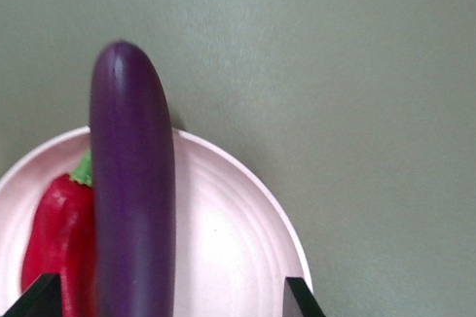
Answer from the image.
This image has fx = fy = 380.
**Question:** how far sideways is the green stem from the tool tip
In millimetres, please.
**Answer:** left 49 mm

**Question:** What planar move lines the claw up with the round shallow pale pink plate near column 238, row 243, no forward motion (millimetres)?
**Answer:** right 33 mm, up 9 mm

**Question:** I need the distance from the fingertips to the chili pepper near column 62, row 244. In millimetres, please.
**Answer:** approx. 62 mm

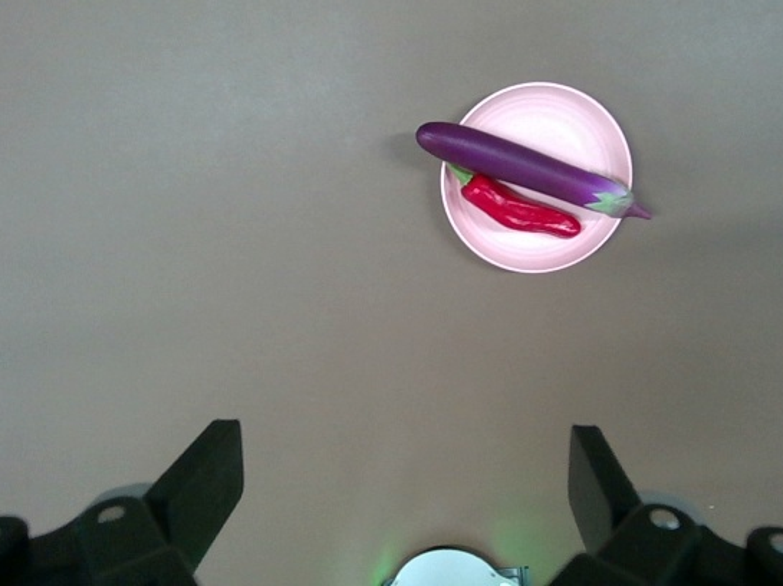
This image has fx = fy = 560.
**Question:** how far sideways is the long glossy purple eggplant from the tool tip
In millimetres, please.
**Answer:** right 59 mm

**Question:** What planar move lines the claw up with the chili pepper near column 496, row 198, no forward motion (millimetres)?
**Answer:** right 65 mm, up 76 mm

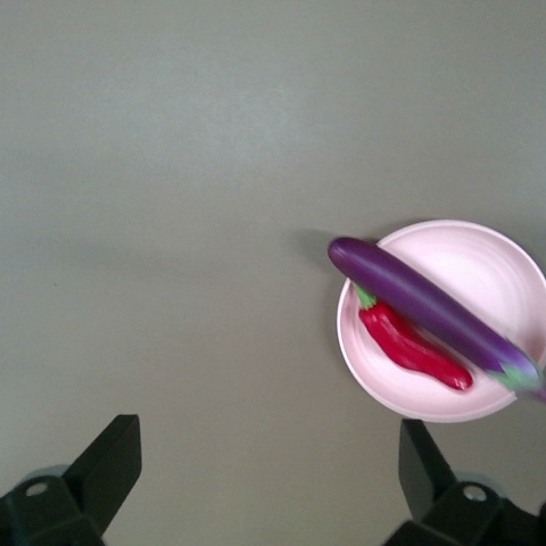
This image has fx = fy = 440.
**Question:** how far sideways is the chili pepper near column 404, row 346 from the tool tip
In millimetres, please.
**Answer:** right 108 mm

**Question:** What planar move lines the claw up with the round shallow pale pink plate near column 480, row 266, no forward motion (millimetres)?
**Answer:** right 184 mm, up 50 mm

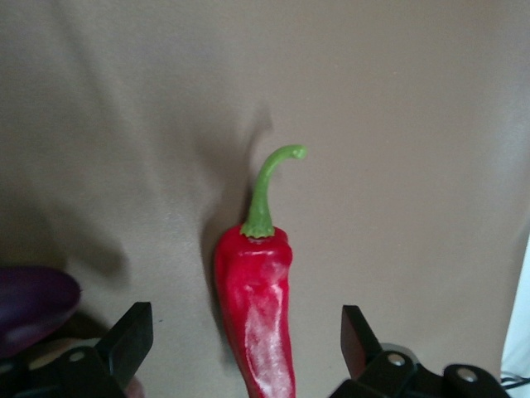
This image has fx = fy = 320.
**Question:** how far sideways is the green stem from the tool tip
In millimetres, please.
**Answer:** right 6 mm

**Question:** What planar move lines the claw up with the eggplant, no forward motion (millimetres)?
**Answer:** left 80 mm, up 29 mm

